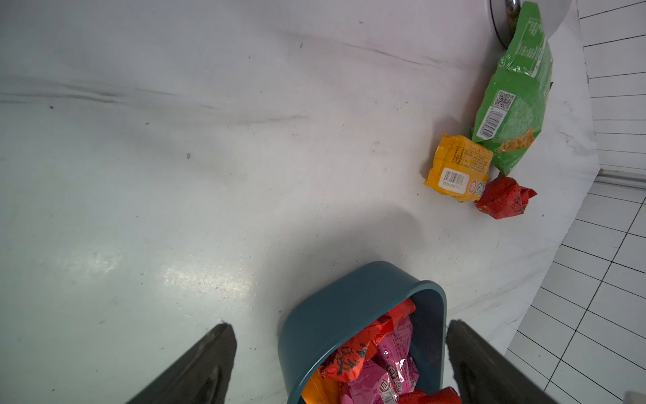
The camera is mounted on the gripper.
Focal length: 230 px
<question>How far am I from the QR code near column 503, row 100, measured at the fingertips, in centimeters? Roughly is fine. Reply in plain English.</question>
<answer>The QR code near column 503, row 100 is located 27 centimeters from the end effector's fingertips.</answer>
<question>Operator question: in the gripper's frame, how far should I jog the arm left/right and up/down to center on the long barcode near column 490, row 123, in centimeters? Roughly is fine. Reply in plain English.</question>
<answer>The sideways and vertical offset from the gripper's axis to the long barcode near column 490, row 123 is 17 centimeters right and 5 centimeters up.</answer>
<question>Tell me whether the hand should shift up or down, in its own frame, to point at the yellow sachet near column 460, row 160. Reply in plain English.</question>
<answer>In the end effector's frame, pointing straight at the yellow sachet near column 460, row 160 requires the gripper to move up.</answer>
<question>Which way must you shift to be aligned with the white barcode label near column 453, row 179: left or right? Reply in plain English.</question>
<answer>With respect to the fingers, the white barcode label near column 453, row 179 is located on the right.</answer>
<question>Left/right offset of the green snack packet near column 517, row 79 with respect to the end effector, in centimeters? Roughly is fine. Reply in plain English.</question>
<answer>To line the gripper up with the green snack packet near column 517, row 79, it needs to move 19 centimeters right.</answer>
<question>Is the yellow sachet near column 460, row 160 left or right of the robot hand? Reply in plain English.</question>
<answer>To line up with the yellow sachet near column 460, row 160, the gripper must shift right.</answer>
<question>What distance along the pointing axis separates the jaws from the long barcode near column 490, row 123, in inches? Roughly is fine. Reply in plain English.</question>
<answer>Along where the gripper points, the separation between its tips and the long barcode near column 490, row 123 is 7 inches.</answer>
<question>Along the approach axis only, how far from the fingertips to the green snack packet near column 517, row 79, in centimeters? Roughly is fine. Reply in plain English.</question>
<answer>The forward distance from the fingertips along the tool axis to the green snack packet near column 517, row 79 is 19 centimeters.</answer>
